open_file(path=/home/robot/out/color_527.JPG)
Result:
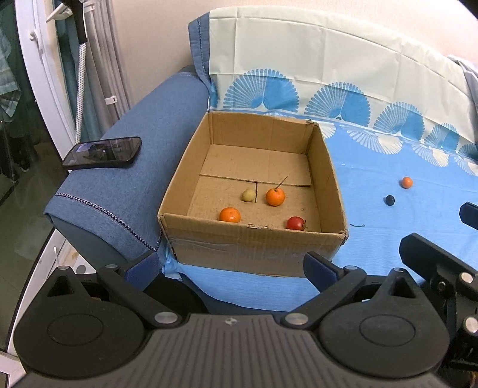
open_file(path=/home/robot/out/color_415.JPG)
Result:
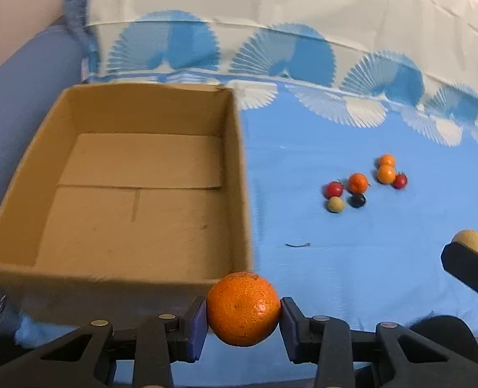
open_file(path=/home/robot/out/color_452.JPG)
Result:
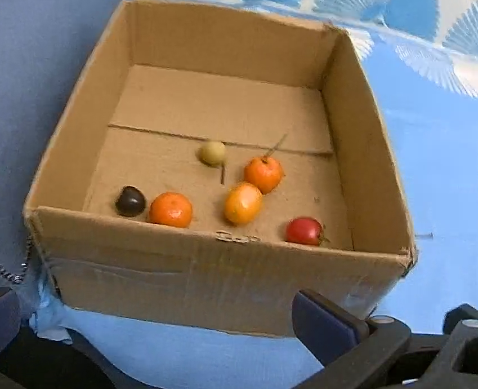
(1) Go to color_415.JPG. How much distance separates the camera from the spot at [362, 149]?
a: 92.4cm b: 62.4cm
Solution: b
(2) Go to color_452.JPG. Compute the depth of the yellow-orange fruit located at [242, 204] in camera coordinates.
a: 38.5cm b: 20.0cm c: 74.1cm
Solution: a
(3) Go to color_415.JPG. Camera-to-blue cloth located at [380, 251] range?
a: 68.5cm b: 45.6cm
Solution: b
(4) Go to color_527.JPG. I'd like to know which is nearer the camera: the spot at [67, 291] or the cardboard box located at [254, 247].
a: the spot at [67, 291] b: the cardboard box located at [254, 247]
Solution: a
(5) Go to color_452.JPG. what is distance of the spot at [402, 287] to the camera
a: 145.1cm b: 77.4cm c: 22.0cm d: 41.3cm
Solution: d
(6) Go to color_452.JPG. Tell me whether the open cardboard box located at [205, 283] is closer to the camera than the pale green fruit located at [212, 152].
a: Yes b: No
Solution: a
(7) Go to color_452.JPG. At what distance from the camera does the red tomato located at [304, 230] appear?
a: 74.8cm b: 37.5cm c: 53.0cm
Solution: b
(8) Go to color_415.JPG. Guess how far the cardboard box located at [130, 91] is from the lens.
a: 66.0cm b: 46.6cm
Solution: b
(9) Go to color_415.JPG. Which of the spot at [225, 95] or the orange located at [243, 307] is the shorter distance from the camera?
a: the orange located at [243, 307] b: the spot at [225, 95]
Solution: a
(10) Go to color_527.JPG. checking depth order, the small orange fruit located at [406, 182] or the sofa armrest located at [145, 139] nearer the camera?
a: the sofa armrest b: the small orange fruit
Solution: a
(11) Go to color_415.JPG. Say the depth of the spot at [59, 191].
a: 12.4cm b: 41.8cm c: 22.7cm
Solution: b
